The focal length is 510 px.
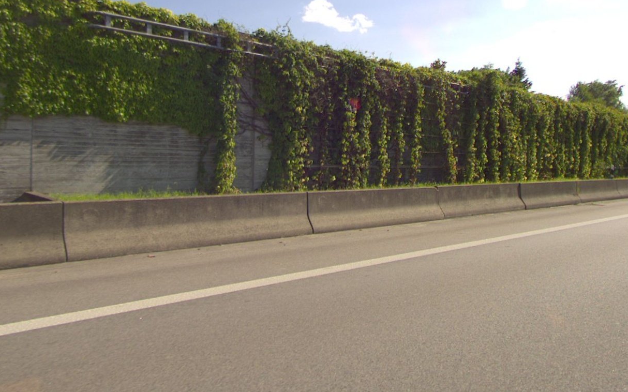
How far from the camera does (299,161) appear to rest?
42.5 ft

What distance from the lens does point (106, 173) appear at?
32.2 feet

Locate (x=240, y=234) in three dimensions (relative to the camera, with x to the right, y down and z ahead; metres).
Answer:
(-1.37, 0.68, 9.53)

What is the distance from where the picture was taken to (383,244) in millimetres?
9567

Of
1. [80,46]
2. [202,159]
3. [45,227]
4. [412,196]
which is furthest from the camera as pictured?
[412,196]

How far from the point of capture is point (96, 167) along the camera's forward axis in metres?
9.67

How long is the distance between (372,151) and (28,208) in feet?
32.6

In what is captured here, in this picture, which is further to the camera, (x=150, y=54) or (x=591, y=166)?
(x=591, y=166)

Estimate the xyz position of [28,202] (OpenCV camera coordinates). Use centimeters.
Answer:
(-406, 10, 709)

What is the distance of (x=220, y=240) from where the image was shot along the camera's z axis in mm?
9189

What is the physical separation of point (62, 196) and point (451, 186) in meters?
10.4

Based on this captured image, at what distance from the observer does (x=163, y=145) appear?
10.6 m

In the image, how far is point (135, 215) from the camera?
8.22m

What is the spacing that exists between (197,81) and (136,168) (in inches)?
89.6

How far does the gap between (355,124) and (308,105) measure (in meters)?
2.36

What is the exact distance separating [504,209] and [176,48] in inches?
444

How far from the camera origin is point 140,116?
398 inches

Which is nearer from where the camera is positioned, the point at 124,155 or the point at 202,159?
the point at 124,155

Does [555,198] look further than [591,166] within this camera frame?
No

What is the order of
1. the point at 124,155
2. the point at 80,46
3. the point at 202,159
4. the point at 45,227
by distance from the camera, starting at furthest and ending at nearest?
the point at 202,159, the point at 124,155, the point at 80,46, the point at 45,227

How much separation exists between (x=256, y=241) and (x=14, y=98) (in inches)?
193

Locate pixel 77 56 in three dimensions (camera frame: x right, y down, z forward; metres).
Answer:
(-4.42, -2.49, 9.19)

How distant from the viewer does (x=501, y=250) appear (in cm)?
911
